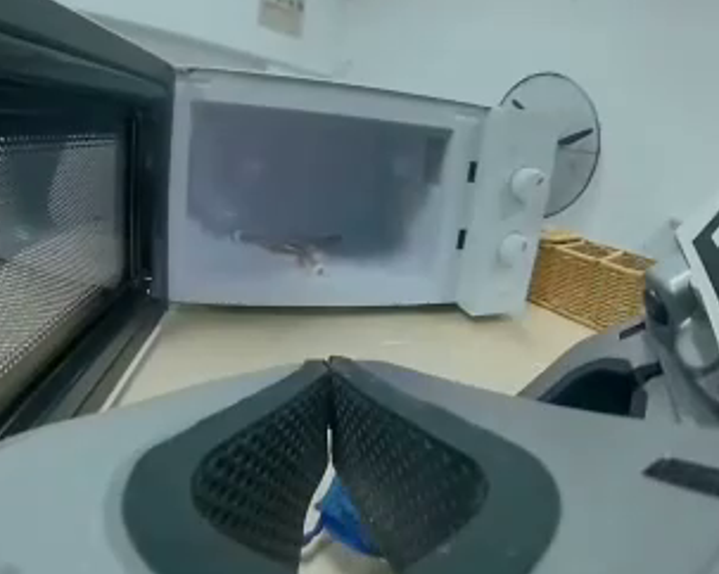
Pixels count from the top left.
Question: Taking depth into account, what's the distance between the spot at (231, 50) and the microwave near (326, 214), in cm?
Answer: 198.1

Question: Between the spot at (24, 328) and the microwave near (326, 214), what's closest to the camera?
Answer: spot at (24, 328)

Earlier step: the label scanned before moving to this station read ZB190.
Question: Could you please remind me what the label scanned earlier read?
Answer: The label scanned earlier read ZB190.

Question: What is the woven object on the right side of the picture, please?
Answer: A wicker basket

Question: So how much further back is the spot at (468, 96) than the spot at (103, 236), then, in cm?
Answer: 194.5

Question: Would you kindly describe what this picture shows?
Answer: A gripper with dark textured finger pads is in front of an open white appliance on a light-coloured surface, with a woven item and a round object by the wall behind it.

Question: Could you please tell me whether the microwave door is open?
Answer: Yes, the microwave door is open.

